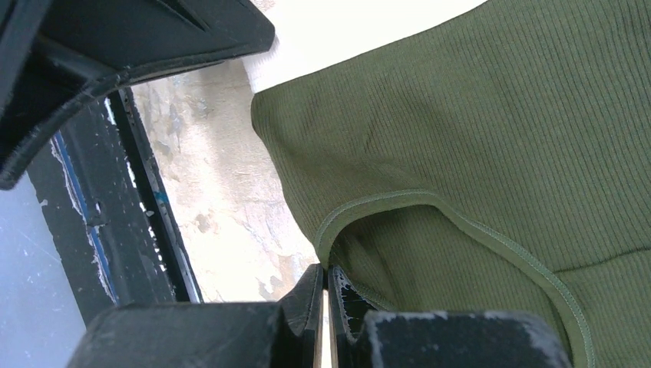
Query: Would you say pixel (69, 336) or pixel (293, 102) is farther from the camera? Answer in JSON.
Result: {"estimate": "pixel (69, 336)"}
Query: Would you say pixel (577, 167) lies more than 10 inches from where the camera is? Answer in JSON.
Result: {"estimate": false}
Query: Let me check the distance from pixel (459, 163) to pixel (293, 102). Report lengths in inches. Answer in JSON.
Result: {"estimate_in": 3.5}
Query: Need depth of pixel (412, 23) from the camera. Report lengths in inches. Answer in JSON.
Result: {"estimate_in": 5.9}
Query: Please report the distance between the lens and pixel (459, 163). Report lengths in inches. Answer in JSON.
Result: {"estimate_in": 6.0}
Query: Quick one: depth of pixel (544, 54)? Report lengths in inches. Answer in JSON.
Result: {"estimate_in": 5.2}
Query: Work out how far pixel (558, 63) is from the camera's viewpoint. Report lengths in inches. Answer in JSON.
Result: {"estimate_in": 5.2}
